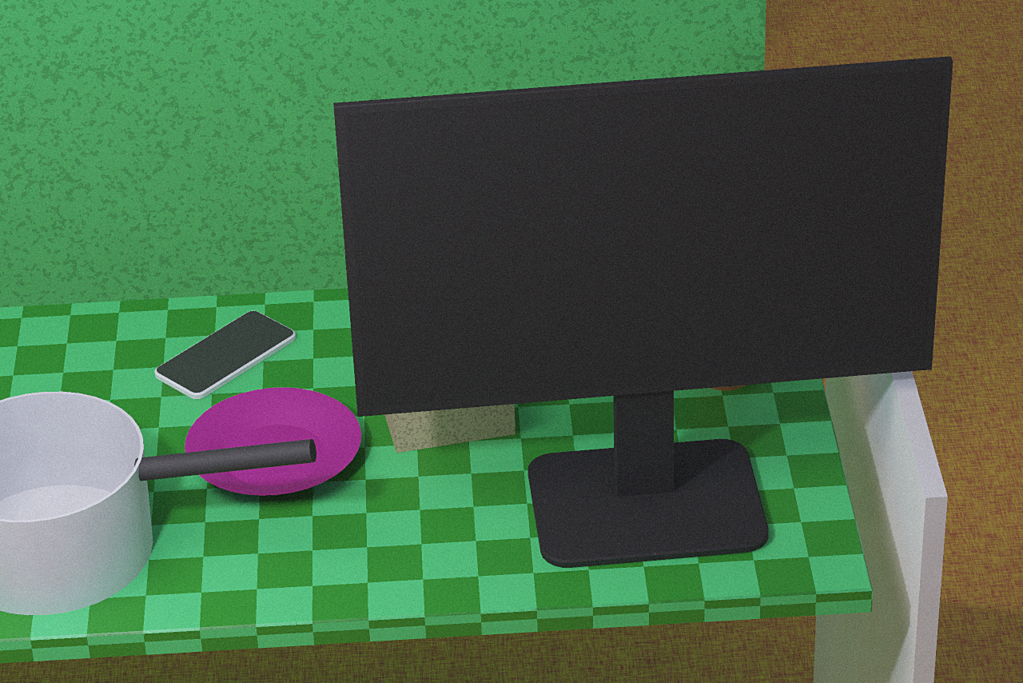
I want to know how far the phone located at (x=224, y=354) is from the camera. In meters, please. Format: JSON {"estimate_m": 3.00}
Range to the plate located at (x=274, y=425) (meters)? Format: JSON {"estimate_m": 2.91}
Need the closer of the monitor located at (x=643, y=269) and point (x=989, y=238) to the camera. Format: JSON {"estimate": "monitor located at (x=643, y=269)"}
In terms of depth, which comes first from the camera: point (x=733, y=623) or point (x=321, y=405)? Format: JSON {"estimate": "point (x=321, y=405)"}
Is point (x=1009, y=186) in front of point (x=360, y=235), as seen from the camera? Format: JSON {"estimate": false}
